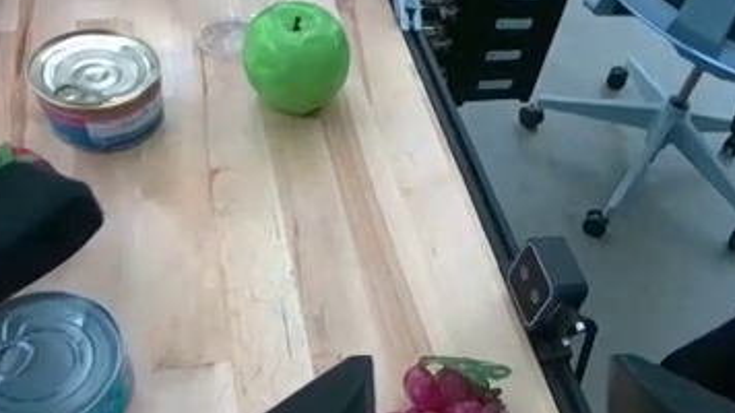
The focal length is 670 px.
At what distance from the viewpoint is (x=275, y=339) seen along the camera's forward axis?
1.347 feet

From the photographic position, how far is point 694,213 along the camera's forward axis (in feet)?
5.70

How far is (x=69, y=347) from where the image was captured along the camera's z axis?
357 mm

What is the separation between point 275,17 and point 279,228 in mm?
158

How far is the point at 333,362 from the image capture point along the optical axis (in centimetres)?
40.4

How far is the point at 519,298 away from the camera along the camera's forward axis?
431 mm

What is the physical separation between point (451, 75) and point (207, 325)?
1.694 feet

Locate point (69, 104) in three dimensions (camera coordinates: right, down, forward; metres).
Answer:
(-0.197, -0.066, 0.471)

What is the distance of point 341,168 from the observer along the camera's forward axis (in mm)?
514

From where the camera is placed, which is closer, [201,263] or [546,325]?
[546,325]

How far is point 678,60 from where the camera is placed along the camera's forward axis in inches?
82.29

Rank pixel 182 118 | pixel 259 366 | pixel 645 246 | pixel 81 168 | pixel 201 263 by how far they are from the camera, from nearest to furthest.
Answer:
pixel 259 366 < pixel 201 263 < pixel 81 168 < pixel 182 118 < pixel 645 246

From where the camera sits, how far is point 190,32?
1.975 feet

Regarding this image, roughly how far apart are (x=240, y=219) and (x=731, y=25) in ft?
3.94

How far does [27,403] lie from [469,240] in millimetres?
287

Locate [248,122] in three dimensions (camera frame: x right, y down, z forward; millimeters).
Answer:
(-90, -63, 536)

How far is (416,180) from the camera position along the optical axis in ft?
1.68

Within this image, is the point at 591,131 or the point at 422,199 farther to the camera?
the point at 591,131

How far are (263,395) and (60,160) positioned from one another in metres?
0.23

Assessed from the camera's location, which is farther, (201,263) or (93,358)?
(201,263)

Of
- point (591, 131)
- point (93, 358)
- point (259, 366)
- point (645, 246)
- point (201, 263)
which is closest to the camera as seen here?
point (93, 358)

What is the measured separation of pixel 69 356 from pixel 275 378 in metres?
0.11

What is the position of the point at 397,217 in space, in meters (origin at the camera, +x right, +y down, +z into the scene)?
(0.022, 0.009, 0.486)
